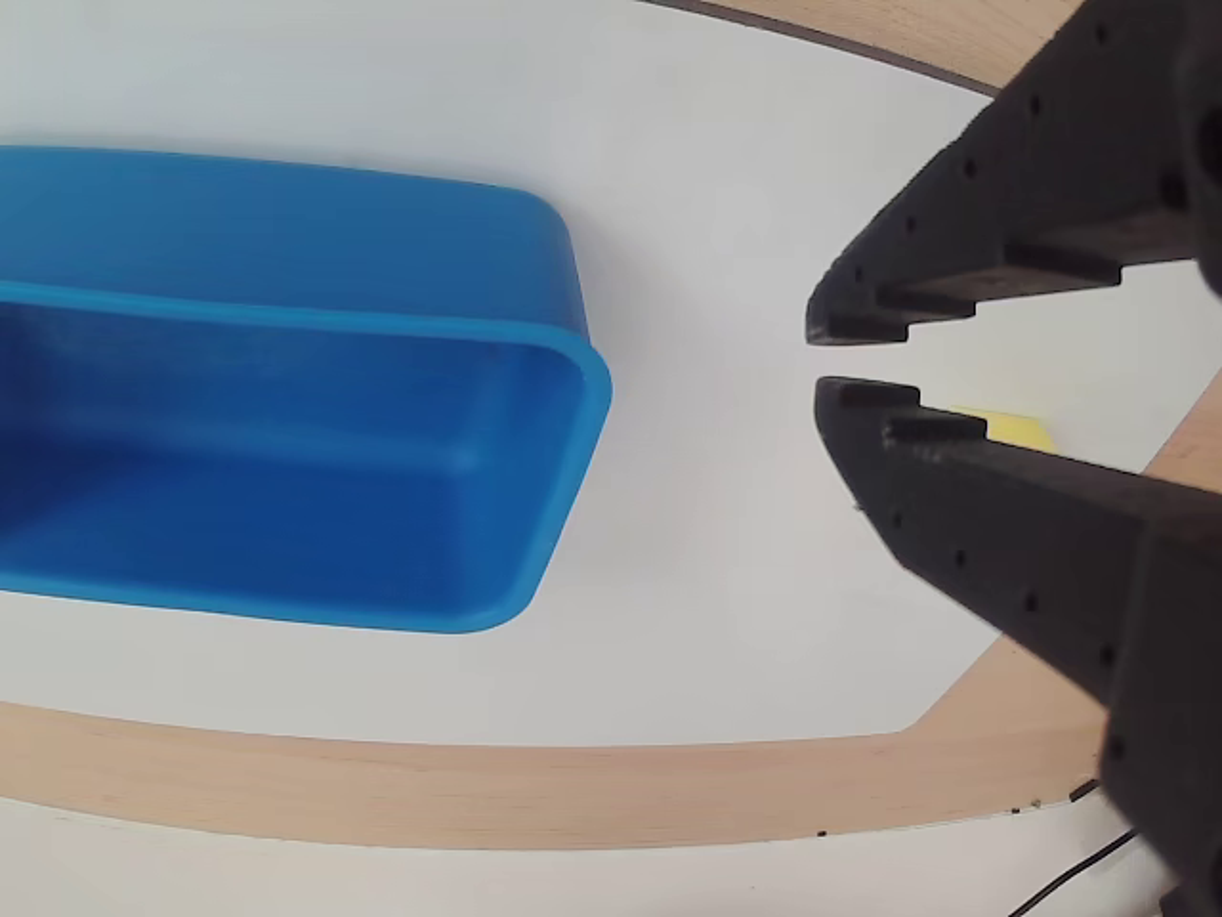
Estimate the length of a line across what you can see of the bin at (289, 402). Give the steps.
Real span ≈ 15.4 cm
Edges: (275, 620), (315, 167)
Span in the image = √((315 − 275)² + (620 − 167)²) = 455 px
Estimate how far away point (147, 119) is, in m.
0.214
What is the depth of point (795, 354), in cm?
26.8
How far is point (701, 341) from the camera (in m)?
0.264
